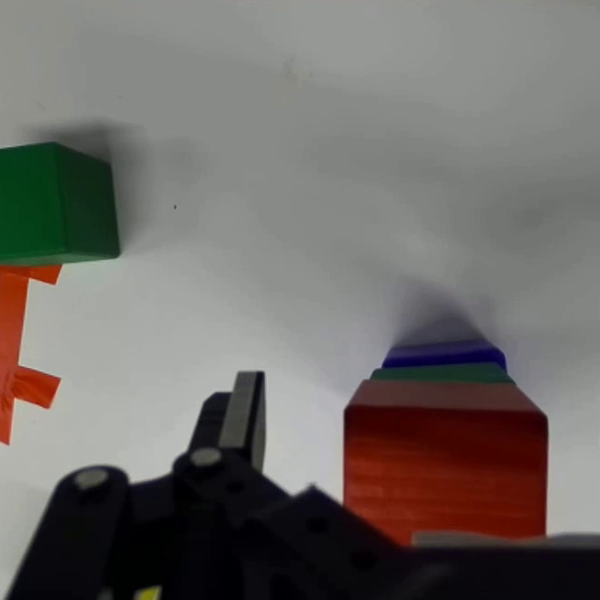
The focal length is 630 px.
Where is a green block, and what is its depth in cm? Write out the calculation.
Location: (37, 187)
Edge pixels: (33, 145), (46, 265)
Apparent size = √((46 - 33)² + (265 - 145)²) = 121 px
Physical size ≈ 5.3 cm
Distance from the camera = focal length · physical size / apparent size = 630 · 5.3 / 121 = 27.6 cm
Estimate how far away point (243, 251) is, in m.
0.315
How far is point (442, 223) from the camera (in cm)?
29.8
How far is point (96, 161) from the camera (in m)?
0.309
